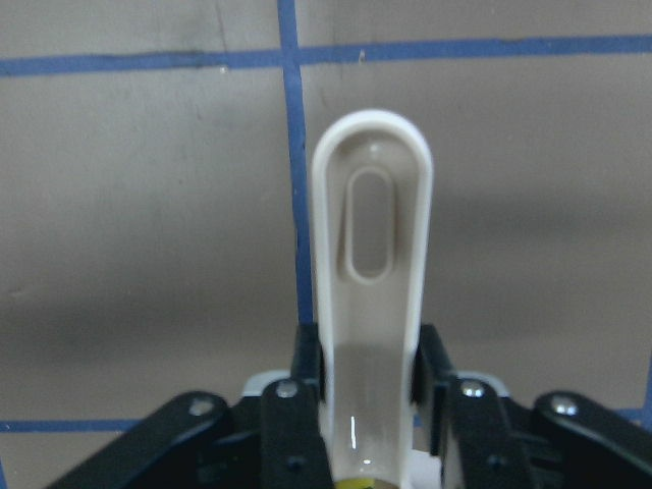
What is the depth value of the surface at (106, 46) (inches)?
It's about 10.7in away.

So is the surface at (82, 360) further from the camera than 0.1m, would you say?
Yes

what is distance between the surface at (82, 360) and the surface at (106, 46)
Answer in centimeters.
~20.0cm

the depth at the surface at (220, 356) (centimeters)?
About 31.2cm from the camera.

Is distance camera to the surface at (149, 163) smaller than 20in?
Yes

